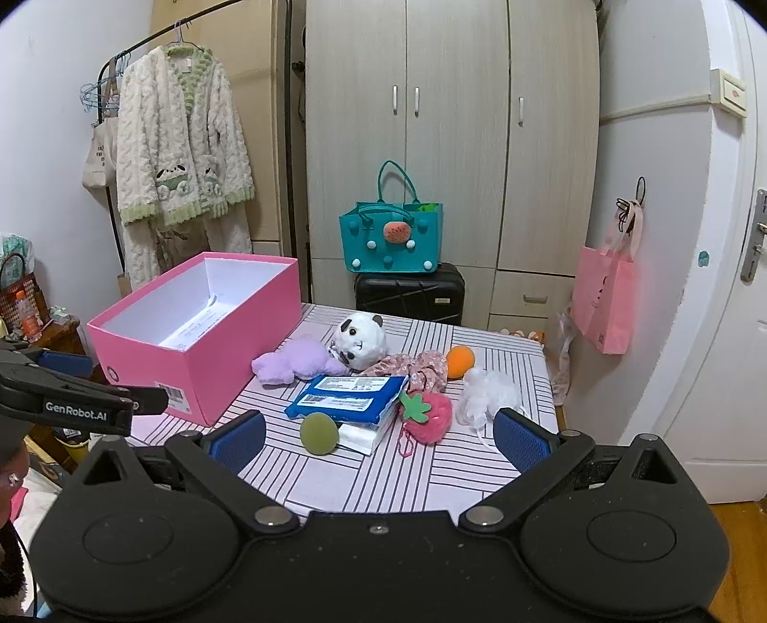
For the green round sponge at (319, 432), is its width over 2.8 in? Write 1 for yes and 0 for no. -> 0
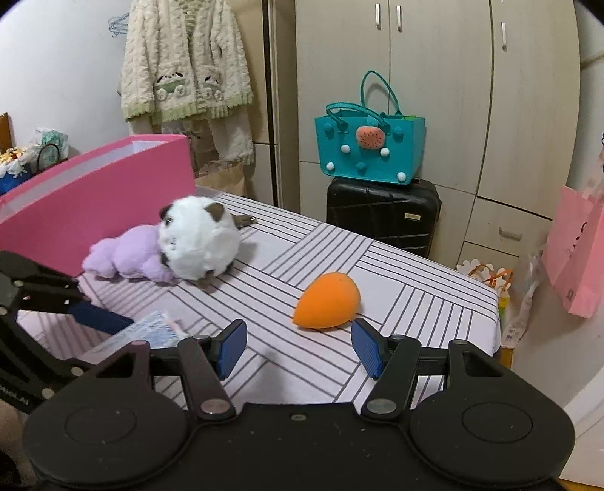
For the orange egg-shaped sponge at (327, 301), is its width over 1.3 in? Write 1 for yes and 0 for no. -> 1
